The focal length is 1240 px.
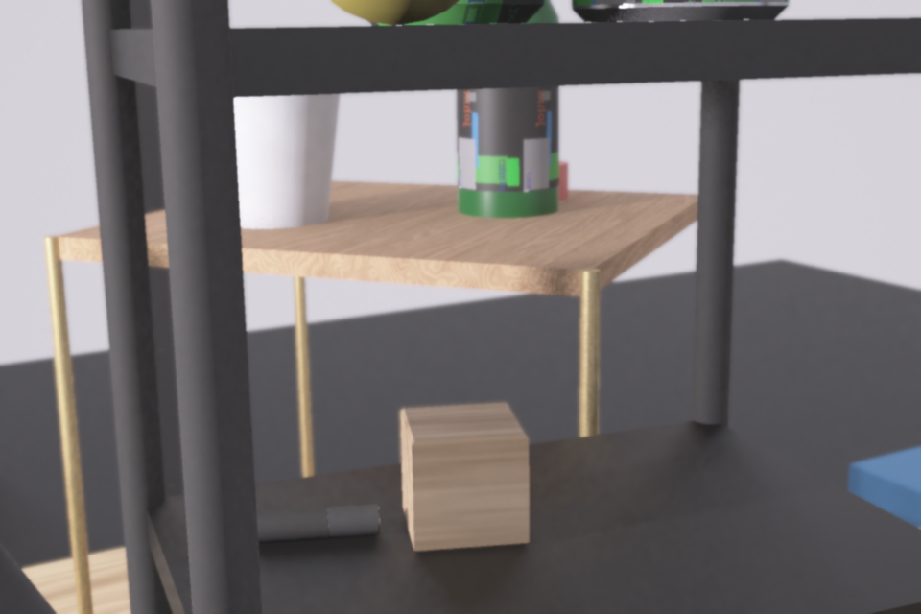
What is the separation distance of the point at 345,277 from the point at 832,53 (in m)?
0.315

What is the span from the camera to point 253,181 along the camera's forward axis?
0.668m

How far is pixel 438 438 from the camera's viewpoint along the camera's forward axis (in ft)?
1.371

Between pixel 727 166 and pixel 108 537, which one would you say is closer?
pixel 727 166

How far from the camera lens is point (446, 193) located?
0.808m

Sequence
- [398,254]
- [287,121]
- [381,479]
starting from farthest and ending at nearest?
[287,121] → [398,254] → [381,479]

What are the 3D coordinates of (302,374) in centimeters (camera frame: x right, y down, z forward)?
(-11.8, 5.1, 92.5)

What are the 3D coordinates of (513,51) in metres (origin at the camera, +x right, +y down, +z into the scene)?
(0.013, -0.062, 0.298)

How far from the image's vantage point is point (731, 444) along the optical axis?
0.527 m

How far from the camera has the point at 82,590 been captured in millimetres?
704

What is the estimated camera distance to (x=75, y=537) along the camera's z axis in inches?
27.42

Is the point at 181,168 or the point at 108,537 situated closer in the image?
the point at 181,168

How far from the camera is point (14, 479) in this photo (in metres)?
3.517

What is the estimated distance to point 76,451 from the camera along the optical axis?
2.254ft

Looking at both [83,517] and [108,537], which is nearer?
[83,517]

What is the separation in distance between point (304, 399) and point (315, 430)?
9.878ft

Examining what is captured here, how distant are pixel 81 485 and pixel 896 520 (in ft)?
1.461

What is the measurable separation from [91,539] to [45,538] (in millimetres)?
119

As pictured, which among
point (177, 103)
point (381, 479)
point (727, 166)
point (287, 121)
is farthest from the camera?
point (287, 121)

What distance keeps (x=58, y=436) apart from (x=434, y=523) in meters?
3.699

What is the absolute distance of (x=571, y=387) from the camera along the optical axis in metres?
4.324

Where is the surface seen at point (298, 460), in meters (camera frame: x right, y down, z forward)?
(-0.474, 0.452, 3.630)

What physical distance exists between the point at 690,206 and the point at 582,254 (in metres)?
0.174
